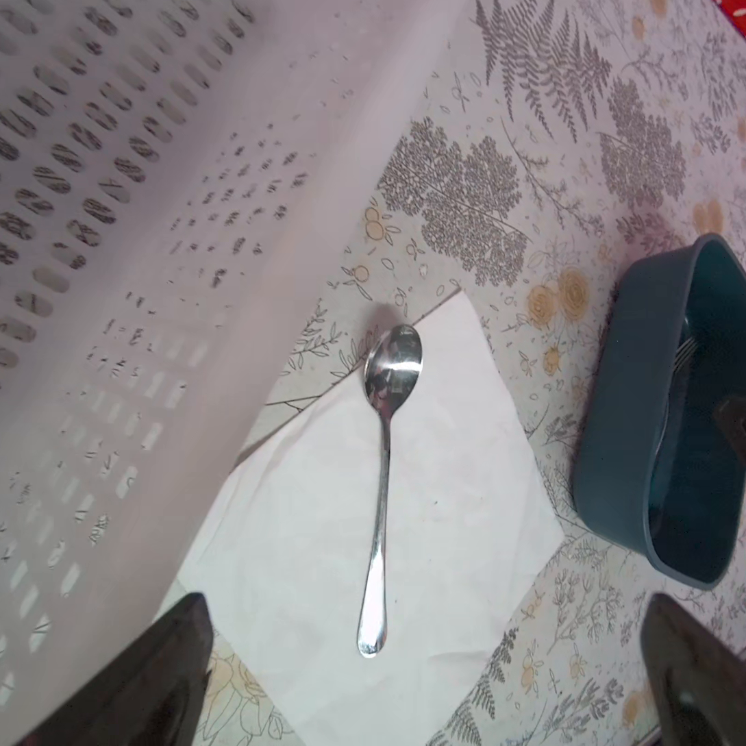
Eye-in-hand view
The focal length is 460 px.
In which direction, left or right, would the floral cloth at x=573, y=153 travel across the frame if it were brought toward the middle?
Left.

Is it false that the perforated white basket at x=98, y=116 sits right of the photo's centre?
Yes.

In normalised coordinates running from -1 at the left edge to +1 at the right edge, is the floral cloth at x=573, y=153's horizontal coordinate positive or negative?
Positive.

